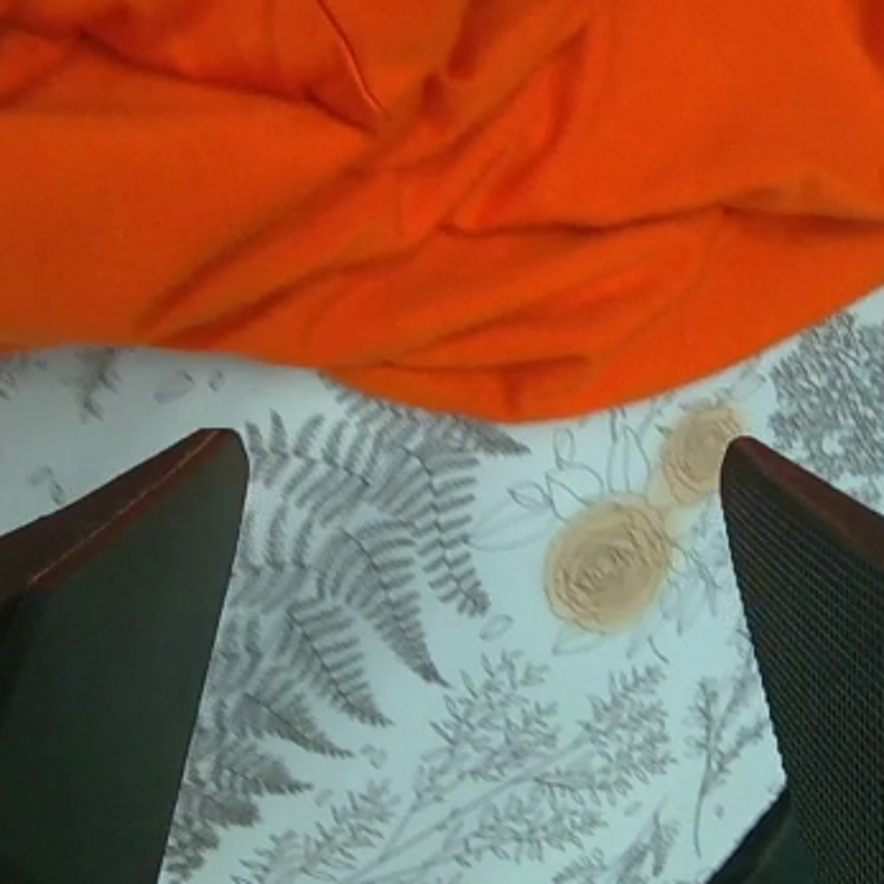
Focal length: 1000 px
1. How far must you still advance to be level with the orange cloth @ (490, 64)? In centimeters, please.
roughly 8.9 cm
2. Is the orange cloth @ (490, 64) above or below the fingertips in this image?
above
